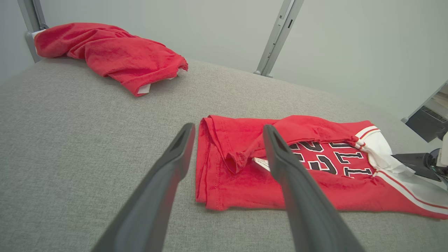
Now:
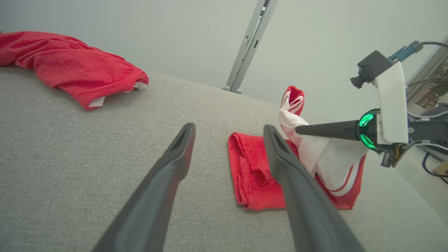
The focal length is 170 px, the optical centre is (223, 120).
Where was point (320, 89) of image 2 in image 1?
[361, 72]
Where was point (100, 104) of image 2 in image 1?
[147, 91]
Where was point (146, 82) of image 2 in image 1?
[186, 69]
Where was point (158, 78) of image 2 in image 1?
[194, 64]
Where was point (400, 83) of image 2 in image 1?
out of view
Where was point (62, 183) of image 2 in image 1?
[123, 165]
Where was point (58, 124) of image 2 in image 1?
[112, 110]
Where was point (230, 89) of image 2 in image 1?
[261, 73]
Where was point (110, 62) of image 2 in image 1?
[154, 49]
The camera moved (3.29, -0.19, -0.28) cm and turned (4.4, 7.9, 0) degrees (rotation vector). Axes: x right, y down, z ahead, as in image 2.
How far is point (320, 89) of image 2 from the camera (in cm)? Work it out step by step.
Match in image 1: (361, 72)
Lens distortion: small
With the camera's turn undone = (361, 72) rotated by (-4.4, -7.9, 0) degrees = (324, 90)
Parallax in x = 324 - 320 = 4 px, too small to triangulate
Estimated depth: about 100.9 cm
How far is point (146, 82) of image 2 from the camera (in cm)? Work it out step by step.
Match in image 1: (186, 69)
Lens distortion: small
With the camera's turn undone = (186, 69) rotated by (-4.4, -7.9, 0) degrees = (162, 81)
Parallax in x = 162 - 146 = 16 px
Pixels from centre = 162 - 223 = -61 px
Depth = (focal length * move right - pixels from centre * move ahead) / parallax = (170 * 3.29 - (-61) * (-0.28)) / 16 = (559.3 - 17.08) / 16 = 542.22 / 16 = 33.9 cm
